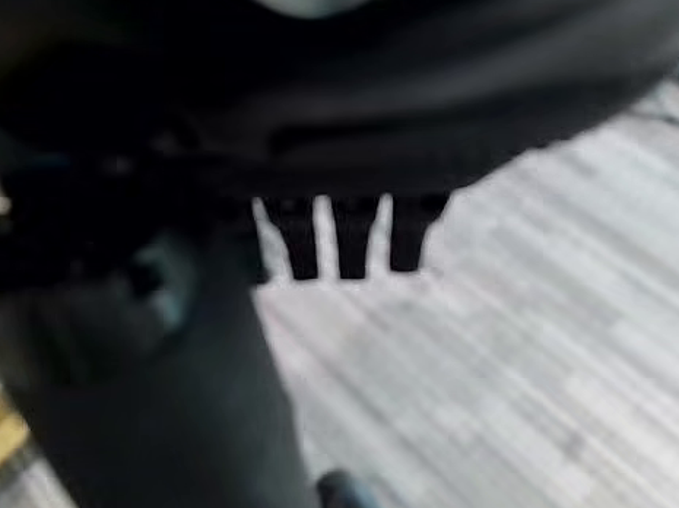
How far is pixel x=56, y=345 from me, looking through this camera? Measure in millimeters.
It's roughly 62 millimeters from the lens.
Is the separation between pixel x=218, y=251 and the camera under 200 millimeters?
Yes
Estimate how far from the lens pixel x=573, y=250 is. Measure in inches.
Looks like 25.5 inches.
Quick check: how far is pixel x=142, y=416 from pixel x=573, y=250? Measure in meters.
About 0.690 meters.
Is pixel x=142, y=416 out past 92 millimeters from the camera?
No
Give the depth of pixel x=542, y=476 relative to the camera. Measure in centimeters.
The camera is 52.5 centimeters from pixel x=542, y=476.
